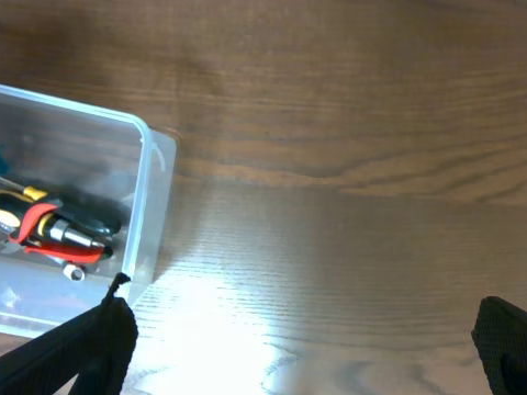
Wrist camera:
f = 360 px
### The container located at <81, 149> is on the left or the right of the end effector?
left

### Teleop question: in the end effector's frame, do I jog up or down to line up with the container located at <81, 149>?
down

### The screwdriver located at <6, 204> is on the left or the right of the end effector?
left

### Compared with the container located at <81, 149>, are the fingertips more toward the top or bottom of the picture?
bottom

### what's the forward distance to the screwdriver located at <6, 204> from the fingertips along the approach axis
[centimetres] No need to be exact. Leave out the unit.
22

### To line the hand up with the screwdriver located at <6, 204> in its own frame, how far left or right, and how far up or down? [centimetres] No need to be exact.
28 left; 7 down

